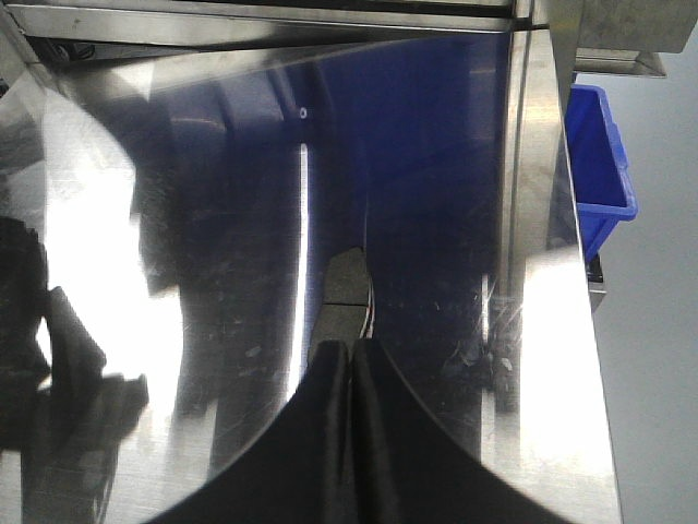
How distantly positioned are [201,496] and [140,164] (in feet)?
1.548

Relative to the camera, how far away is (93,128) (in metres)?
0.539

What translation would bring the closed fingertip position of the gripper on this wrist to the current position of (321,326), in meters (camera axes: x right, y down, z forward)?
(-0.017, 0.021, 0.215)

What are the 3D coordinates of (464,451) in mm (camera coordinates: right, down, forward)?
(16, 28, 74)

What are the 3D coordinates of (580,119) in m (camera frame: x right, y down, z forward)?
(0.469, -0.253, 1.095)

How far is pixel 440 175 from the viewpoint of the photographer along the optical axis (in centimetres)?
43.0

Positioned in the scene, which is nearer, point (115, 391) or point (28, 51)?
point (115, 391)

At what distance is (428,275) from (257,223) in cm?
14.2

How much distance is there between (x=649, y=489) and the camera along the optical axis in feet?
3.247

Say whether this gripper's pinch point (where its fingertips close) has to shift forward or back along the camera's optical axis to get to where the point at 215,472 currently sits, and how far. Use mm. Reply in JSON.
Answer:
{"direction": "forward", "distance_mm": 180}

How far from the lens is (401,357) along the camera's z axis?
1.064ft

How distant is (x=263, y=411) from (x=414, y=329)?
10.3cm

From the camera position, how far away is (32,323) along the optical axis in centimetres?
37.9

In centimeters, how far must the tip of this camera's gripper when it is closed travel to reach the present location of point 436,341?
21.6

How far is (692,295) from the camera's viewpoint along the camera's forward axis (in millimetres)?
1187

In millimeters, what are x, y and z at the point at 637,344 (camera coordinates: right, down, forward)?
(605, 209, 1137)

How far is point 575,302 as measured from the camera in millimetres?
333

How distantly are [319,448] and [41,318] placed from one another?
1.220 ft

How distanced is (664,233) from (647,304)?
0.725 feet

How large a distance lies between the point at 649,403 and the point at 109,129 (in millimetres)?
1075

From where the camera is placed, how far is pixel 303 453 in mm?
74

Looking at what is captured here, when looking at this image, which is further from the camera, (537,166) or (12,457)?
(537,166)

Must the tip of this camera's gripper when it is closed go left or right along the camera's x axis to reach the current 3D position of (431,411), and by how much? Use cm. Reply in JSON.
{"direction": "right", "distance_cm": 4.6}

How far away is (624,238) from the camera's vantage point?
1301 mm

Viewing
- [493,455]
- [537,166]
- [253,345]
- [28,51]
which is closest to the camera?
[493,455]

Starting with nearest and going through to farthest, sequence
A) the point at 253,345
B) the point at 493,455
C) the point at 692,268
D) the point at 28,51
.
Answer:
the point at 493,455 → the point at 253,345 → the point at 28,51 → the point at 692,268

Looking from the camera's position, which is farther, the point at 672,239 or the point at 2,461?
the point at 672,239
